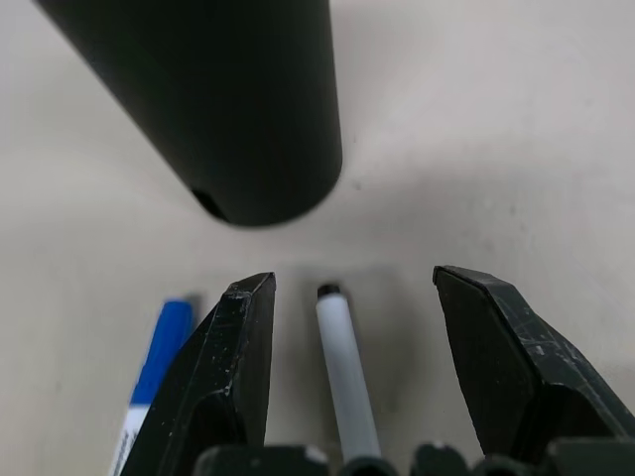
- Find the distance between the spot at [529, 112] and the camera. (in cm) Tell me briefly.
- The range from the camera to the spot at [529, 112] is 15.7 centimeters.
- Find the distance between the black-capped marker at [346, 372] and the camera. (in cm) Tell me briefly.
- The range from the camera to the black-capped marker at [346, 372] is 10.8 centimeters.
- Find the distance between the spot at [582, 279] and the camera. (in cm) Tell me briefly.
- The range from the camera to the spot at [582, 279] is 12.0 centimeters.
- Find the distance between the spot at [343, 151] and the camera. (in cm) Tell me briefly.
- The range from the camera to the spot at [343, 151] is 15.8 centimeters.
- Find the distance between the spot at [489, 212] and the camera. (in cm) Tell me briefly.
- The range from the camera to the spot at [489, 212] is 13.6 centimeters.
